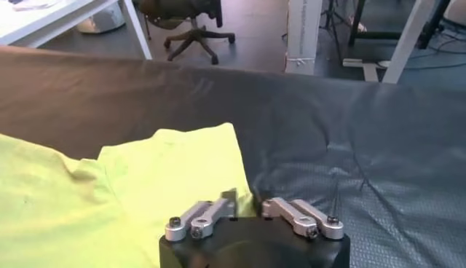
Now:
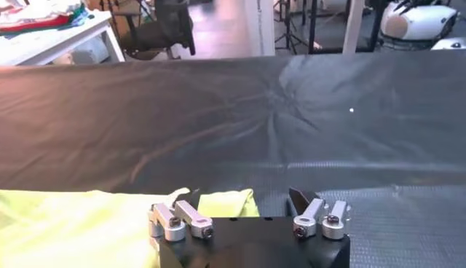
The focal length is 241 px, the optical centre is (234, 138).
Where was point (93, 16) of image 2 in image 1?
out of view
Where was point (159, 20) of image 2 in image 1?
out of view
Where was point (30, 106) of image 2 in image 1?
[10, 117]
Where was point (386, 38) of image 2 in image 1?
[448, 24]
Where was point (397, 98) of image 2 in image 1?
out of view
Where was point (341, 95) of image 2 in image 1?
[448, 181]
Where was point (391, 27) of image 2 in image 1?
[455, 9]
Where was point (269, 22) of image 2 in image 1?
[317, 3]
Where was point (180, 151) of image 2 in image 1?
hidden
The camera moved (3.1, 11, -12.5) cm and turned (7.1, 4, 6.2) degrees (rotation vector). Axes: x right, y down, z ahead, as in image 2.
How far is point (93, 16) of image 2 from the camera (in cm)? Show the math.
Same point in image 1: out of view, so can't triangulate
Depth ~ 101.9 cm
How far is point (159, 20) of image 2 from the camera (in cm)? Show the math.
Same point in image 1: out of view, so can't triangulate
Depth ~ 168.3 cm
